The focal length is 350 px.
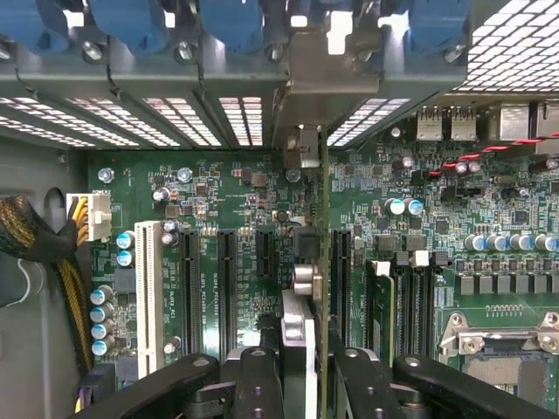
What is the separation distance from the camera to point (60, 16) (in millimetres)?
69

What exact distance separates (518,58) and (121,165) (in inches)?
7.13

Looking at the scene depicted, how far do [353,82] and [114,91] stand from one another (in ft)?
0.19

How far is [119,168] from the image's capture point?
0.600 feet

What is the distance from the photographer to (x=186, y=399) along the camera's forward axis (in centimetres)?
8.9

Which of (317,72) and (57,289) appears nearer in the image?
(317,72)

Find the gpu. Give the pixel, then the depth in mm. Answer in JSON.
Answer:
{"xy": [303, 288], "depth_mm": 131}

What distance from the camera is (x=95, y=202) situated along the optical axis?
0.16 meters

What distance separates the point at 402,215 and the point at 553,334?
0.11 metres

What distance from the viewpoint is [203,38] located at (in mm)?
75

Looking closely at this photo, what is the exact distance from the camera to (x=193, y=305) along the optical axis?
0.18 metres

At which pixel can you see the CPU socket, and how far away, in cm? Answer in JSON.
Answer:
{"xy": [506, 340], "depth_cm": 19.3}

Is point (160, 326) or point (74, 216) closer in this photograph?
point (74, 216)

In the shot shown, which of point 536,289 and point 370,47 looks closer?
point 370,47

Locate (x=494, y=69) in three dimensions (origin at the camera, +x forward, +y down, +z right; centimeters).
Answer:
(12.7, -5.4, 8.1)

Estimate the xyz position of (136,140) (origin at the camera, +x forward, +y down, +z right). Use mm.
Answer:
(155, -33, -64)

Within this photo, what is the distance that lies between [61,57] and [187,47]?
0.03 m

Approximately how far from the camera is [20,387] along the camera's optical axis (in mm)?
143

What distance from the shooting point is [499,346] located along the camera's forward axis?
19.3 cm
